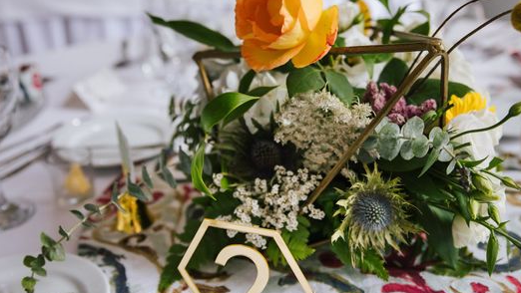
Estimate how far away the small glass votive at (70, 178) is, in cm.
82.1
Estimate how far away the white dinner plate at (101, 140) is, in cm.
102.3
